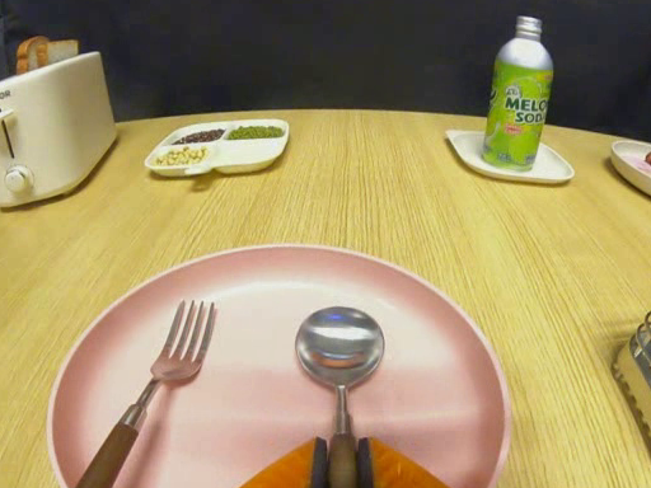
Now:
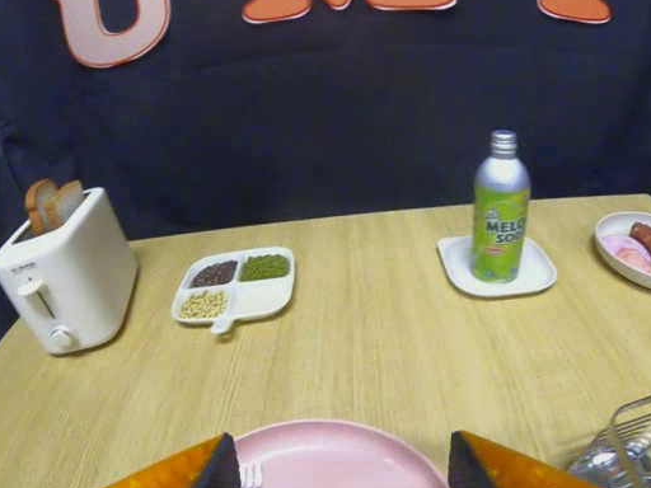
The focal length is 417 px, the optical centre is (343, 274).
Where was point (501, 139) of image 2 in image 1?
[527, 21]
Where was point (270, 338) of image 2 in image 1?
[251, 189]
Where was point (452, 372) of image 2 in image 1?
[465, 234]
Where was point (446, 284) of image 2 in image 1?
[456, 162]
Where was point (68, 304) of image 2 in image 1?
[32, 142]
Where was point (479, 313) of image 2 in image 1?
[493, 190]
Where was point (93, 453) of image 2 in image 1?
[11, 299]
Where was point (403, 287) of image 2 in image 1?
[407, 164]
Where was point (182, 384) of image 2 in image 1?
[137, 229]
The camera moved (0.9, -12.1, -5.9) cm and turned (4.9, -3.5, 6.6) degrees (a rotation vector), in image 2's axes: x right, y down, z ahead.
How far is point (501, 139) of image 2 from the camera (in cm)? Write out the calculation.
Same point in image 1: (527, 21)
Lens distortion: too large to triangulate
Estimated depth: about 37.4 cm
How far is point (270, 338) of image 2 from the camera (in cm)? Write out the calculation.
Same point in image 1: (251, 189)
Lens distortion: too large to triangulate
Estimated depth: about 42.7 cm
